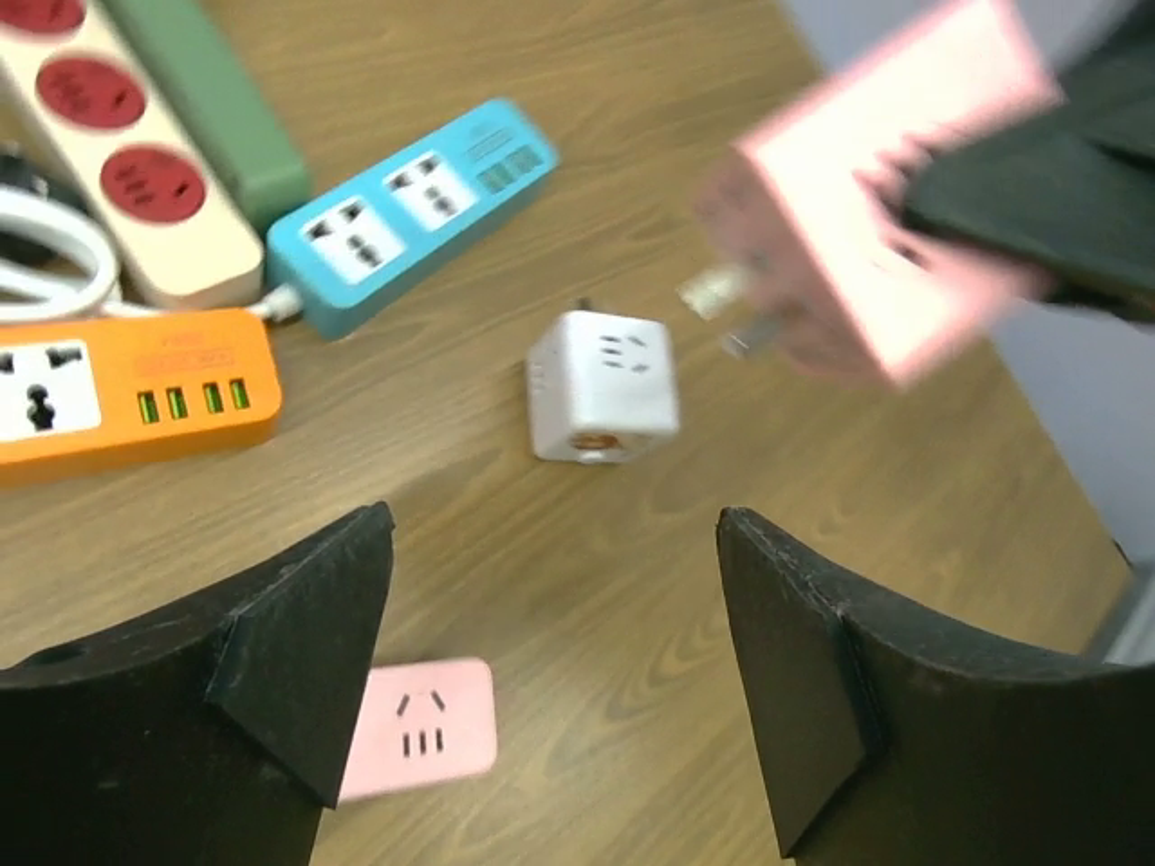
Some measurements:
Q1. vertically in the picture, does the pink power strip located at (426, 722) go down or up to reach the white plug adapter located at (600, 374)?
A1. up

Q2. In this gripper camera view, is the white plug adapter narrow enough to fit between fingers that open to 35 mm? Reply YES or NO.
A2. NO

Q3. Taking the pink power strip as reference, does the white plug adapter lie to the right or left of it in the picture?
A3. right

